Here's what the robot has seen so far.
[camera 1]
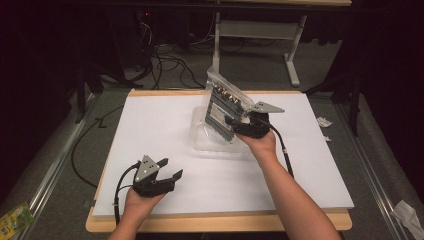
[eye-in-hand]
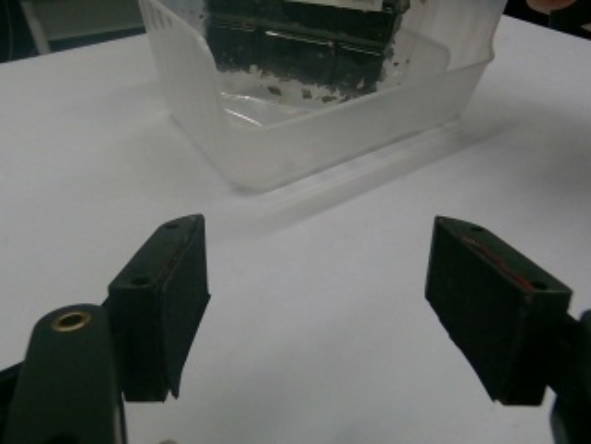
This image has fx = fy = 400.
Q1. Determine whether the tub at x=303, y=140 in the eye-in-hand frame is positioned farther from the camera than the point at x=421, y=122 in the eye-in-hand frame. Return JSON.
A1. {"answer": false}

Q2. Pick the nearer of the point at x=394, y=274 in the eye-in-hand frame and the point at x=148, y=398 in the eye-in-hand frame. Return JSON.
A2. {"answer": "point at x=148, y=398 in the eye-in-hand frame"}

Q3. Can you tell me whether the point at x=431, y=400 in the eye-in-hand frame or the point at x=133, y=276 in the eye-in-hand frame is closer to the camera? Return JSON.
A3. {"answer": "point at x=133, y=276 in the eye-in-hand frame"}

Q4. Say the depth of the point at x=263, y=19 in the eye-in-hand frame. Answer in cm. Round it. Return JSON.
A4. {"answer_cm": 30}

